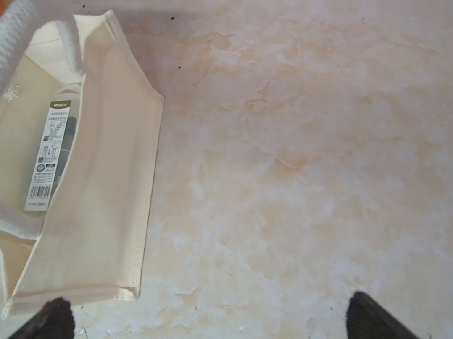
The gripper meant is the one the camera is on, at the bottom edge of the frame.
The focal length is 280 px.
The straight-line distance between the gripper tips and the bag at (86, 171) is 17.4 centimetres.
